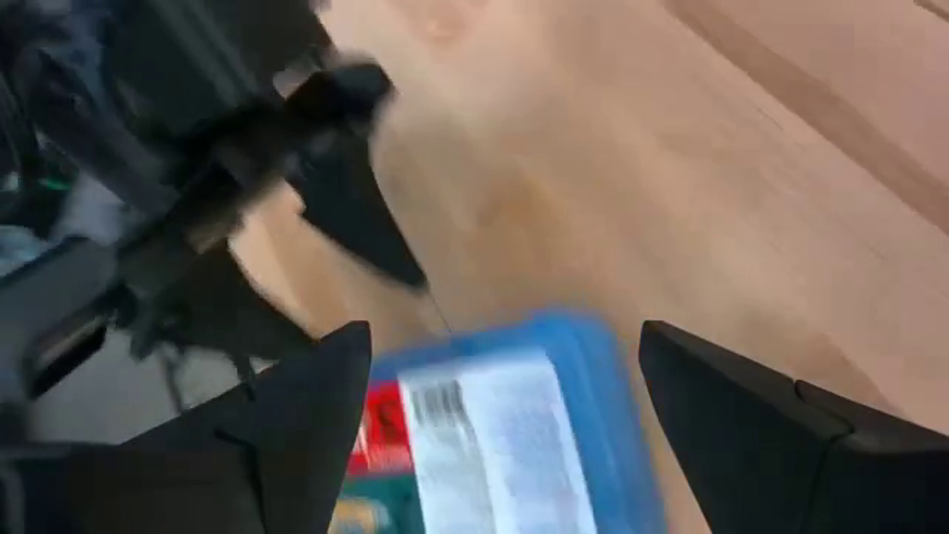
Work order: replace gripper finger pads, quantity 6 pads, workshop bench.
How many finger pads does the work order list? The work order lists 6 pads.
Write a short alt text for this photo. Black gripper jaws reach toward a blue-edged item with a white printed label on a wooden surface.
How do I get my jaws over to the point at (497, 416)? Need all three directions. A rough figure will do. Reply in plain English. That's 0 cm left, 6 cm down and 5 cm forward.
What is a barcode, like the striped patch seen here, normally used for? It is normally used to identify a product when it is scanned.
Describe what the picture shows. A blurry close-up shows a blue item with white, red and green areas between two dark gripper fingers, with black mechanical parts at the left and a light wooden surface behind.
